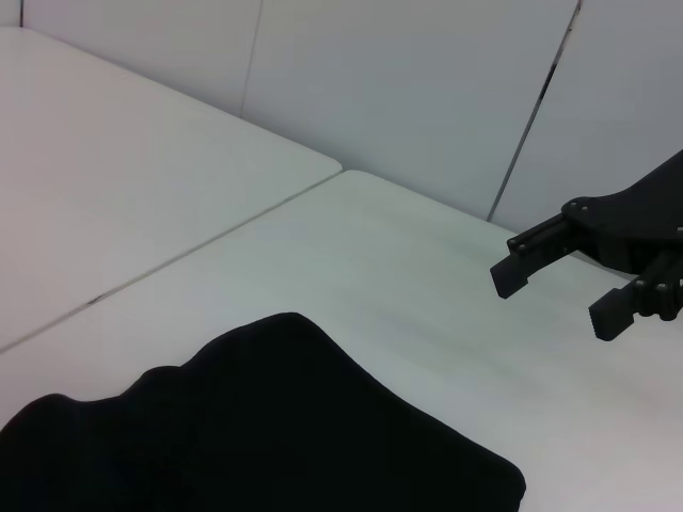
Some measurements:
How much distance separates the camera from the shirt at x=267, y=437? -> Approximately 40.0 centimeters.
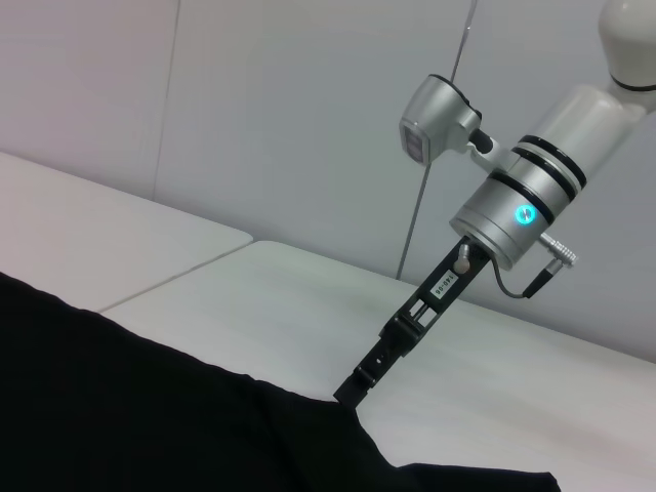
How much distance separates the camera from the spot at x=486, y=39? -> Approximately 75.4 centimeters.
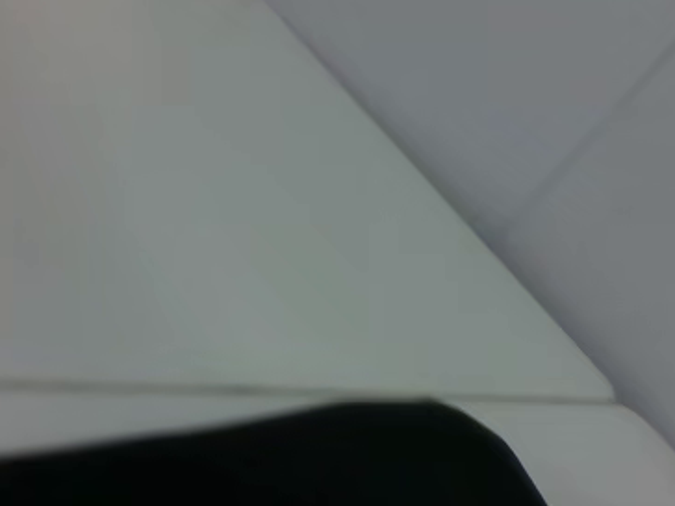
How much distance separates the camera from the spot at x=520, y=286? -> Approximately 98.9 centimeters.
